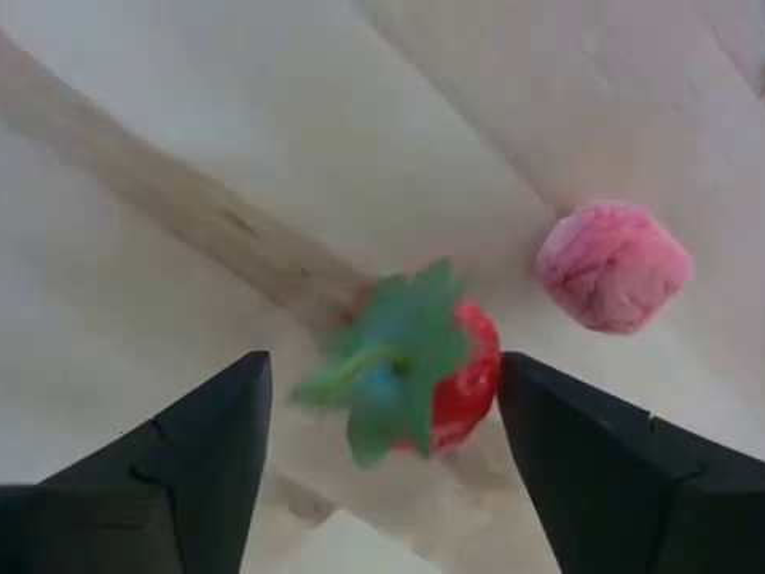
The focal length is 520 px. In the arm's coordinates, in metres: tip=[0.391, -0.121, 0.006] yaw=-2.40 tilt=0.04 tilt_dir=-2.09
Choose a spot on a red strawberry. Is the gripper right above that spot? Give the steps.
Red strawberry: at (440, 375)
Spot straight below the gripper: (400, 372)
Gap right in the image ≈ 0.007 m
Gap up in the image ≈ 0.005 m
Image right, in the arm's axes = (cos(yaw), sin(yaw)) = (cos(-2.40), sin(-2.40)) = (-0.737, -0.675)
Image up, in the arm's axes = (-sin(yaw), cos(yaw)) = (0.675, -0.737)
Move = gap right × image right + gap up × image up = 0.007 × (-0.737, -0.675) + 0.005 × (0.675, -0.737) = (-0.002, -0.008) m
Target = tip + move = (0.391, -0.121) + (-0.002, -0.008) = (0.389, -0.129) m
Length of the move = √((-0.002)² + (-0.008)²) = 0.008 m
Lined up (within 0.02 m)? 0.008 < 0.02, so yes
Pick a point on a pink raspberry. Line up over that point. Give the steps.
Pink raspberry: at (614, 265)
Spot straight below the gripper: (400, 372)
Gap right in the image ≈ 0.039 m
Gap up in the image ≈ 0.025 m
Image right, in the arm's axes = (cos(yaw), sin(yaw)) = (cos(-2.40), sin(-2.40)) = (-0.737, -0.675)
Image up, in the arm's axes = (-sin(yaw), cos(yaw)) = (0.675, -0.737)
Move = gap right × image right + gap up × image up = 0.039 × (-0.737, -0.675) + 0.025 × (0.675, -0.737) = (-0.012, -0.045) m
Target = tip + move = (0.391, -0.121) + (-0.012, -0.045) = (0.379, -0.166) m
Length of the move = √((-0.012)² + (-0.045)²) = 0.047 m
Lined up to begin with (within 0.02 m)? 0.047 ≥ 0.02, so no
